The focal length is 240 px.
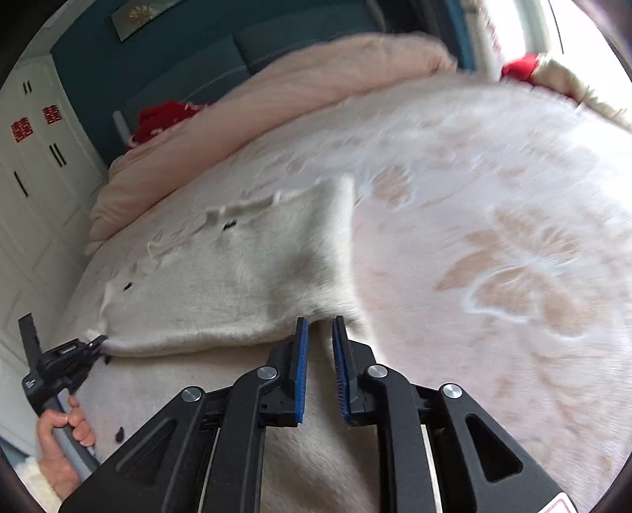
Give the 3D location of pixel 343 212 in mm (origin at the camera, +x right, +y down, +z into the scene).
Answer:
(23, -46, 210)

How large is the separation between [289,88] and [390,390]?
0.847 meters

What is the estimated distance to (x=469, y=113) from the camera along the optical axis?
34.9cm

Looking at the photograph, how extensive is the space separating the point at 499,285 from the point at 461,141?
25.8cm

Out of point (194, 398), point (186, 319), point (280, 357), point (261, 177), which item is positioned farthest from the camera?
point (261, 177)

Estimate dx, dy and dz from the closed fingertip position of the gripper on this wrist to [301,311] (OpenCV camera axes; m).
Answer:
(-0.011, -0.008, 0.021)

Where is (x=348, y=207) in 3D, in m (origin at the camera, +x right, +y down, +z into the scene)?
(0.028, -0.052, 0.217)

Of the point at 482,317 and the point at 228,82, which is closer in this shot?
the point at 482,317

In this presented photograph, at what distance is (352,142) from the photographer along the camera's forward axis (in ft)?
1.242

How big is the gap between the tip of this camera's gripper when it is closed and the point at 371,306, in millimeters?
51

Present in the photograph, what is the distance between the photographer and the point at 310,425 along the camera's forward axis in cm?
11.4

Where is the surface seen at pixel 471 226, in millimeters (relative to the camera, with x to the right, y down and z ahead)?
(131, -32, 175)

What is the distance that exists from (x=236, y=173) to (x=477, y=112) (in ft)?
1.760

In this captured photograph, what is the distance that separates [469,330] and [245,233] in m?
0.230

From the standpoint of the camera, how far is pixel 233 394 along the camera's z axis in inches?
2.60

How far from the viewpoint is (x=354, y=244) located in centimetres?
21.1

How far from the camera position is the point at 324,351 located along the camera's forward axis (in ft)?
0.461

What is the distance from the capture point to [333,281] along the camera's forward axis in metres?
0.158

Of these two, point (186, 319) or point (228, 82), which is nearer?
point (186, 319)

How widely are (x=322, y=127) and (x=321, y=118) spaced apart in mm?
101

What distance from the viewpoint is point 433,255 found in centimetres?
17.1

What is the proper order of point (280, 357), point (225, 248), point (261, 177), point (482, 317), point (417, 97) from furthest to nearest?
point (417, 97) → point (261, 177) → point (225, 248) → point (482, 317) → point (280, 357)

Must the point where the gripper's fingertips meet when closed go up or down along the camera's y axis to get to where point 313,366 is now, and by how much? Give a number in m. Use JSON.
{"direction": "down", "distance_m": 0.023}

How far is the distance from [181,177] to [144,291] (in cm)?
50.3

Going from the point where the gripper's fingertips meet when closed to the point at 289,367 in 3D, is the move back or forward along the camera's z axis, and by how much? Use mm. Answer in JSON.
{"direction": "back", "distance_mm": 43}

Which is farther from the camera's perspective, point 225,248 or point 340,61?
point 340,61

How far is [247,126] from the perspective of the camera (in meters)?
0.633
